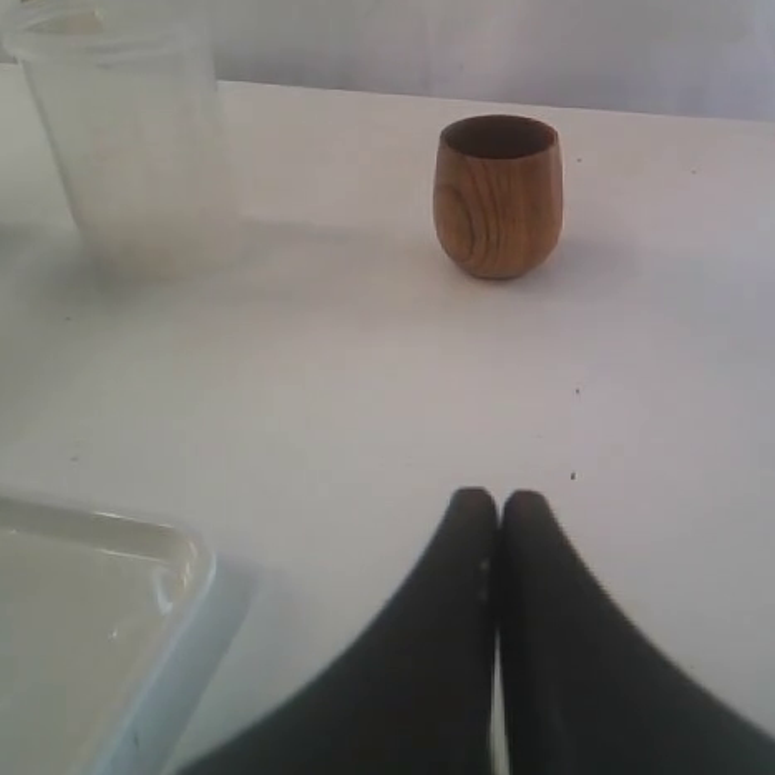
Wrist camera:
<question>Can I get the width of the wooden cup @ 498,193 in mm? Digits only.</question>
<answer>77</answer>
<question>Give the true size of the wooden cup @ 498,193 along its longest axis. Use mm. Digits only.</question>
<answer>108</answer>
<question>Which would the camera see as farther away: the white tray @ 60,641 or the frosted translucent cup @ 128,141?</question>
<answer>frosted translucent cup</answer>
